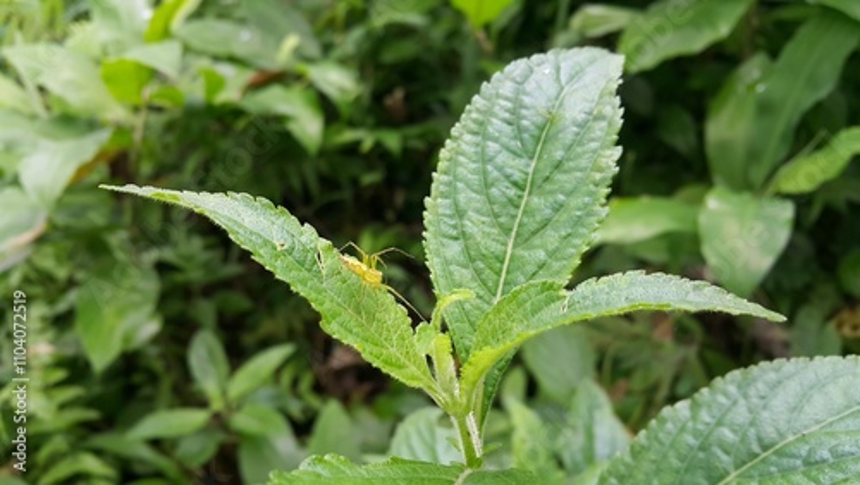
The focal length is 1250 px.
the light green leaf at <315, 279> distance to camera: 21.7 centimeters
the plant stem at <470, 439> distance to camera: 22.5 centimeters
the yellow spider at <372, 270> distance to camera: 22.6 centimeters
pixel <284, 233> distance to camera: 21.7 centimeters
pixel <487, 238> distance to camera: 23.7 centimeters
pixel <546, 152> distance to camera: 24.5 centimeters
